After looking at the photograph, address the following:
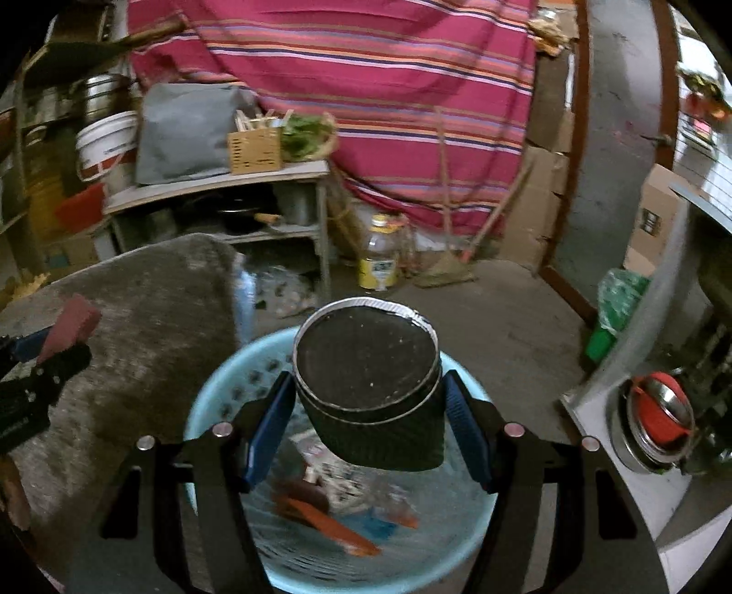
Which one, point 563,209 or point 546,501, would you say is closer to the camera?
point 546,501

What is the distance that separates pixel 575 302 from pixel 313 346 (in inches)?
59.49

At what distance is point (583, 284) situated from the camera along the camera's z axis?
1101 millimetres

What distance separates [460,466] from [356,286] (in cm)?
100.2

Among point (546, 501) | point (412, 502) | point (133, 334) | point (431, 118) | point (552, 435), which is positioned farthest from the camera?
point (431, 118)

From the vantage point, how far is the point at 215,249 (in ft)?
1.513

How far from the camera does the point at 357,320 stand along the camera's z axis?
0.381 feet

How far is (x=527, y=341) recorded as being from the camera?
0.999 meters

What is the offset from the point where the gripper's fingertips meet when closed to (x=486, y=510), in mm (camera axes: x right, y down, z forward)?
(82, 110, 13)

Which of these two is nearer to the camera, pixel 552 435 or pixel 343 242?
pixel 552 435

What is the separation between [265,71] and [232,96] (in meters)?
0.319

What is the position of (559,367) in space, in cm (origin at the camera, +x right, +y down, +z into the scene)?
(74.3, 26.1, 88.4)

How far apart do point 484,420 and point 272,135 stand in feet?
2.673

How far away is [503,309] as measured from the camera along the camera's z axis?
1154 millimetres

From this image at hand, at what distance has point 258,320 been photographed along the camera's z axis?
3.360 ft

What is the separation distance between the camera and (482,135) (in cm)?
108.6

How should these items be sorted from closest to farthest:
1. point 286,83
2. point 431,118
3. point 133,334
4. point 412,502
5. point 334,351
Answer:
point 334,351
point 133,334
point 412,502
point 286,83
point 431,118

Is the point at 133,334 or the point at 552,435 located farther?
the point at 552,435

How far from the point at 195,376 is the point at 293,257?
2.837ft

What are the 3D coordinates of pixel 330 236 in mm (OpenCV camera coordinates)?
(-158, -270, 1176)

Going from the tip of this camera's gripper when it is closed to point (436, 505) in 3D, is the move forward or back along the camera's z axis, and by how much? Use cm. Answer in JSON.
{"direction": "forward", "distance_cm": 10.4}

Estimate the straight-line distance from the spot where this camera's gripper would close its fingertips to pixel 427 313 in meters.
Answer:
1.008

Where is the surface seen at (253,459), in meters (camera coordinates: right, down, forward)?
(-0.032, 0.044, 0.065)

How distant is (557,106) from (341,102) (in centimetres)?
108.8

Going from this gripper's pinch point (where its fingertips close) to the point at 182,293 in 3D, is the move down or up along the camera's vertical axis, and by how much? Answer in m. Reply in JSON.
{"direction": "up", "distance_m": 0.046}

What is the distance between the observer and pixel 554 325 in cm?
107.6

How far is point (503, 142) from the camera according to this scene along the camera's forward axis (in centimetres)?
111.2
